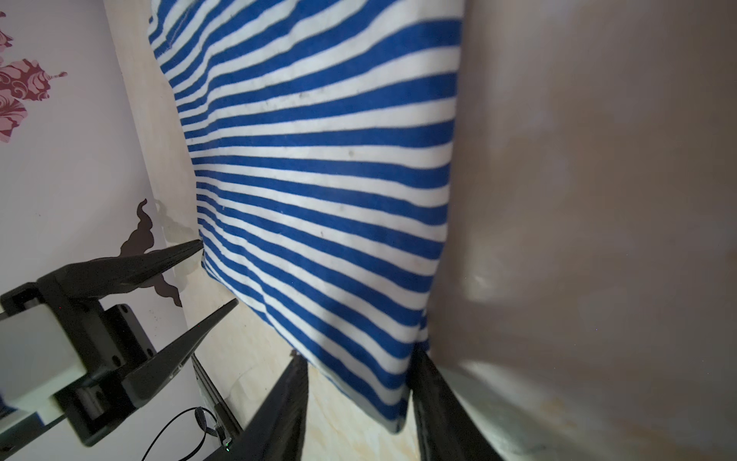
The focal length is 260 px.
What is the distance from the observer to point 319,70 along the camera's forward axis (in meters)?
0.08

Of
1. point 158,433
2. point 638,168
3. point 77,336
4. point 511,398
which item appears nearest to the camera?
point 638,168

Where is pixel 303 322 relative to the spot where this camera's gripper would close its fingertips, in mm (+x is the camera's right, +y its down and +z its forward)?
(-24, -7, 24)

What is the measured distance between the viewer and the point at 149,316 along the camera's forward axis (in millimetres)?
556

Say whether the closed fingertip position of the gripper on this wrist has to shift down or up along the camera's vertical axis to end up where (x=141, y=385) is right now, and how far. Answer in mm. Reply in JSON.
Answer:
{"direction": "down", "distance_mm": 55}

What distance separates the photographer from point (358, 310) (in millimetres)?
94

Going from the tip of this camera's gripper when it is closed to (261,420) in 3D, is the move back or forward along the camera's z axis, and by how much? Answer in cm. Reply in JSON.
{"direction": "back", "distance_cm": 2.9}

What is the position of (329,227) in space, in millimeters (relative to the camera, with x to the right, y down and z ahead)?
(-11, 3, 96)

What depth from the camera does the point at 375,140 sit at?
72 mm

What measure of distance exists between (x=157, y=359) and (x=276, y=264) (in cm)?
13.6

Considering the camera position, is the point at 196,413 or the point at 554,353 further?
the point at 196,413

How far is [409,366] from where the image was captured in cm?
8.7

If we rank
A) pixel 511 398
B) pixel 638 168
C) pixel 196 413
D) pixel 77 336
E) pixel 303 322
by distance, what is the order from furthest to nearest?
pixel 196 413 → pixel 77 336 → pixel 303 322 → pixel 511 398 → pixel 638 168

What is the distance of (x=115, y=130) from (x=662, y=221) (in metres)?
0.73

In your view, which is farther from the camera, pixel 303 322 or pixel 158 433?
pixel 158 433

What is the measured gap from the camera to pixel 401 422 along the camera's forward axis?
0.09 meters

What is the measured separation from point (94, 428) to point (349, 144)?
23.7cm

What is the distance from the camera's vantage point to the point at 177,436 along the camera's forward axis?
58.9 centimetres

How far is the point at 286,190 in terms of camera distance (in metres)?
0.11

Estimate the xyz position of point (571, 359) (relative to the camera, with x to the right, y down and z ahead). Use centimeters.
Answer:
(5.3, 3.2, 6.4)

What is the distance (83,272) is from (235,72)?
0.584 feet

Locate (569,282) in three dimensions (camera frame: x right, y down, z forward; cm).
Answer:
(5.0, 1.4, 6.1)

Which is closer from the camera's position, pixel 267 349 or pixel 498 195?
pixel 498 195

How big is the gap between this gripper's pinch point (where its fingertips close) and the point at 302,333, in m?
0.04

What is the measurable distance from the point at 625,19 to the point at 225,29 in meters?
0.13

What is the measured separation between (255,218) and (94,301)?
162 mm

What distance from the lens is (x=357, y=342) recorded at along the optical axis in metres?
0.10
